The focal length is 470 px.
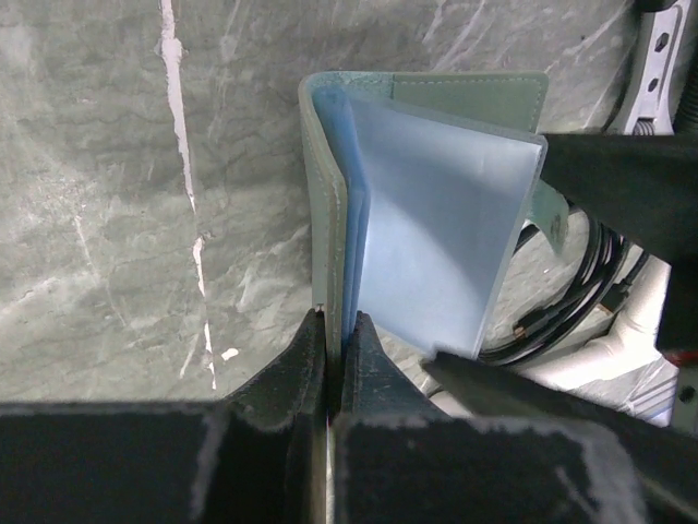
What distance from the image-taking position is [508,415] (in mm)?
113

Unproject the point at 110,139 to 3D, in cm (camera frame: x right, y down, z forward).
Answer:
(-7.2, -3.7, 14.4)

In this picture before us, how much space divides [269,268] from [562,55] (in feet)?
0.52

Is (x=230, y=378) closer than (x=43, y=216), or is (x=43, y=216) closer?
(x=43, y=216)

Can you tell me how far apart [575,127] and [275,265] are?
167mm

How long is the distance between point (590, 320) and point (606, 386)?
0.506 ft

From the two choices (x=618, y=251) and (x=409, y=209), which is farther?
(x=618, y=251)

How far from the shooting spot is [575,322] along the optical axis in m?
0.32

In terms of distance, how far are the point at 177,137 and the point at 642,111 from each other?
8.89 inches

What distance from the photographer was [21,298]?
15.8 cm

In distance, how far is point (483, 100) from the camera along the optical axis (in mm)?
152

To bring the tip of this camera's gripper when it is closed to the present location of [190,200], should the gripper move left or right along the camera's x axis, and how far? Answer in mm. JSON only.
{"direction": "left", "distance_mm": 54}

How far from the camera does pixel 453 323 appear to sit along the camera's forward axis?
0.16 metres

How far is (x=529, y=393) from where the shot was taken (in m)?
0.11

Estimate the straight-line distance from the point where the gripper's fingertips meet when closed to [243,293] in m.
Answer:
0.07

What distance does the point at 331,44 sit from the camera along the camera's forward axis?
0.16m

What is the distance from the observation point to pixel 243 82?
15.2 cm

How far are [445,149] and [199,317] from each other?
0.394 feet

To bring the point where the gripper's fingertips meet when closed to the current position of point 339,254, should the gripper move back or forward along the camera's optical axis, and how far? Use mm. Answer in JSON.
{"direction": "back", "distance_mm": 47}

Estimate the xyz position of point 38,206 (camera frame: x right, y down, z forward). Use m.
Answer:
(-0.094, -0.017, 0.145)

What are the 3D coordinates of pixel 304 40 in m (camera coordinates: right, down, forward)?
(-0.014, -0.072, 0.154)

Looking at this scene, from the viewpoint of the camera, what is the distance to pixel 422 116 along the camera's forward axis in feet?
0.45

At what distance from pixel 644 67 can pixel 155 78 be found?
21.6 cm

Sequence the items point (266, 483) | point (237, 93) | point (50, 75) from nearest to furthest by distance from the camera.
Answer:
point (266, 483) → point (50, 75) → point (237, 93)

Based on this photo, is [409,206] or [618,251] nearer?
[409,206]

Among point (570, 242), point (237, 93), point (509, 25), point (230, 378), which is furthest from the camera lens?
point (570, 242)

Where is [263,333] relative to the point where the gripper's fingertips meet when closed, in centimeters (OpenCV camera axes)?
(-3.8, 1.4, 6.6)
